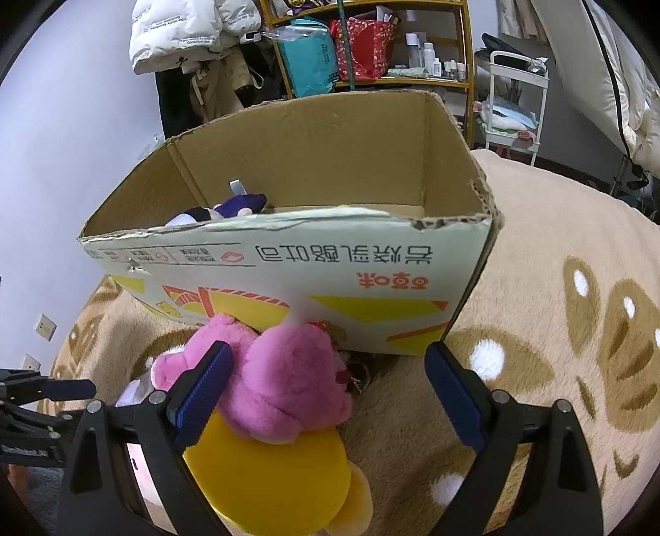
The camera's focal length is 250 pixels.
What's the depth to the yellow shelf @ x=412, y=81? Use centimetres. 66.4
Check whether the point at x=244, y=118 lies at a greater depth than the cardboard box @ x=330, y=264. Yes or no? Yes
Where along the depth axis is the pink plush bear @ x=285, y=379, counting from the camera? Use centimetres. 9.9
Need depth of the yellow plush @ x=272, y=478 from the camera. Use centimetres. 8.3
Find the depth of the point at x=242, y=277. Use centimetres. 10.0
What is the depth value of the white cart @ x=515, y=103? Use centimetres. 60.8
